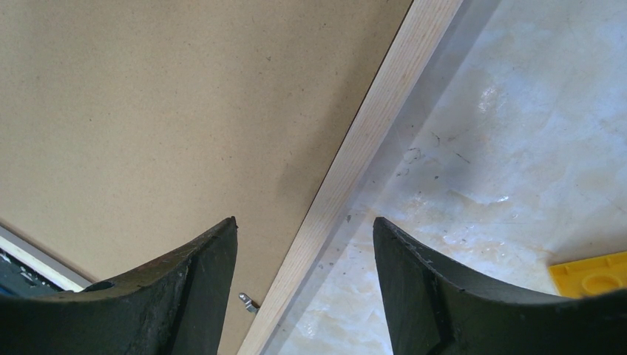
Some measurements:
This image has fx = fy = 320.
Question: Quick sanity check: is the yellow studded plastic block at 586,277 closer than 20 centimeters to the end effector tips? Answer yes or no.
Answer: yes

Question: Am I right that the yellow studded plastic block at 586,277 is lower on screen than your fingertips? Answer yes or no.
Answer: yes

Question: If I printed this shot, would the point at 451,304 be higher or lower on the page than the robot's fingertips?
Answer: lower

